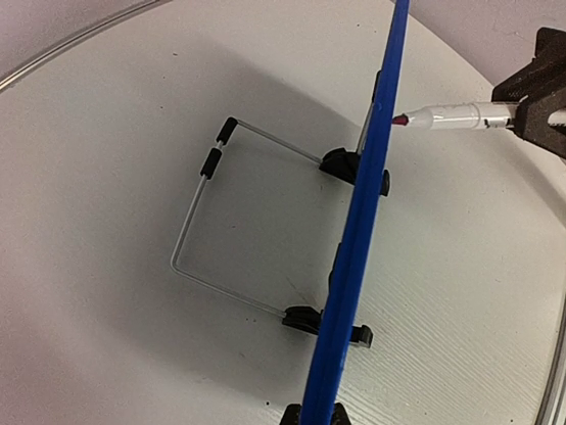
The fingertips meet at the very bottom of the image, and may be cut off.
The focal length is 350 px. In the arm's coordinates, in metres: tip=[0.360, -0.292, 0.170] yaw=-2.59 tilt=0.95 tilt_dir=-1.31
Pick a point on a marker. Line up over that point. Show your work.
Marker: pixel (475, 114)
Going straight down, the gripper lands at: (238, 400)
Gap right in the image ≈ 0.041 m
Gap up in the image ≈ 0.092 m
Image right, in the arm's axes = (cos(yaw), sin(yaw)) = (cos(-2.59), sin(-2.59)) = (-0.852, -0.524)
Image up, in the arm's axes = (-sin(yaw), cos(yaw)) = (0.524, -0.852)
Move = gap right · image right + gap up · image up = 0.041 · (-0.852, -0.524) + 0.092 · (0.524, -0.852) = (0.013, -0.100) m
New position = tip + move = (0.360, -0.292) + (0.013, -0.100) = (0.373, -0.392) m
Length of the move = √(0.013² + (-0.100)²) = 0.101 m
Lined up already (within 0.02 m)? 0.101 ≥ 0.02, so no
